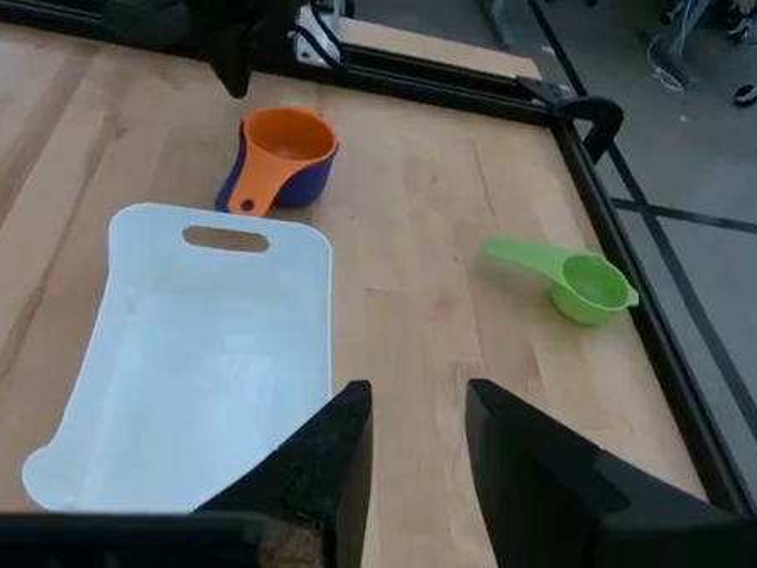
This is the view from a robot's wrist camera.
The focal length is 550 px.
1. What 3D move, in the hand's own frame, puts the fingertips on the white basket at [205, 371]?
119 mm left, 114 mm down, 234 mm forward
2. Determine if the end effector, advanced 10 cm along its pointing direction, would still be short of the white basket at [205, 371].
yes
